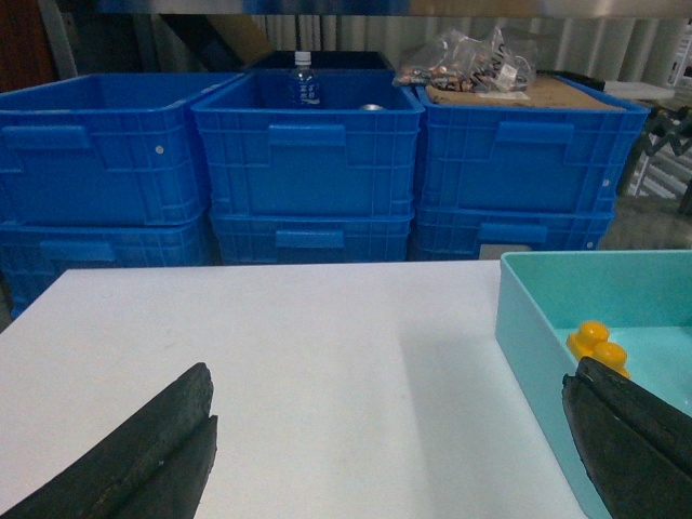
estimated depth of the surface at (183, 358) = 46.7 cm
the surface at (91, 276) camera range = 59.7 cm
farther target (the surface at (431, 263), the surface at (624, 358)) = the surface at (431, 263)
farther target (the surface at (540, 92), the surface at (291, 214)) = the surface at (540, 92)
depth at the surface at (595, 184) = 66.1 cm
